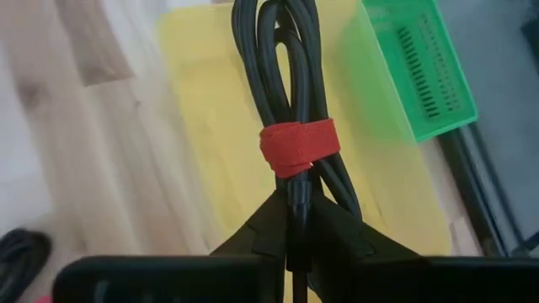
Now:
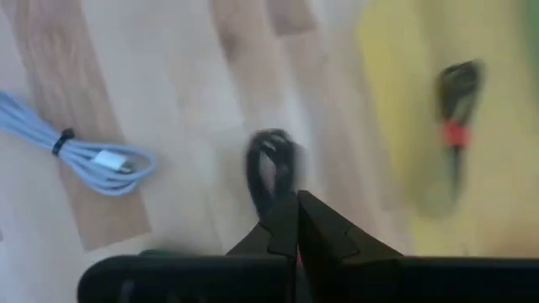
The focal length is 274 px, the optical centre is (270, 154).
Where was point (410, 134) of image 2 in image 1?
[232, 171]
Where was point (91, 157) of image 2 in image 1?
out of view
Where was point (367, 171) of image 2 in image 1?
[187, 210]
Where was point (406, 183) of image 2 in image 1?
[230, 219]
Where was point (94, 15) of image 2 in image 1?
out of view
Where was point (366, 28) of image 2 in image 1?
[183, 75]
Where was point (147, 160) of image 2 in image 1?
out of view
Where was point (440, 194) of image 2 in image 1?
hidden
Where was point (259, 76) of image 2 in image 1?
[64, 123]
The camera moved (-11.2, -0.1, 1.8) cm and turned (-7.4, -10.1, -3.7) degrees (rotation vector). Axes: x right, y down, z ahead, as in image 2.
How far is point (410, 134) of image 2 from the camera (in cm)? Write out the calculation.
Same point in image 1: (232, 171)
Lens distortion: small
Without the rotation = (232, 171) rotated by (7.4, 10.1, 3.7) degrees = (281, 135)
Disparity in x = 281 − 410 = -129 px
Pixels from centre = 281 − 270 = 11 px
Depth = (focal length × move right − pixels from centre × move ahead) / disparity = (274 × (-11.2) − 11 × 1.8) / (-129) = (-3068.8 − 19.8) / (-129) = -3088.6 / (-129) = 23.9 cm
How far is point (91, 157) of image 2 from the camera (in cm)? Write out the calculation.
Same point in image 1: out of view, so can't triangulate
Estimated depth ≈ 18.2 cm
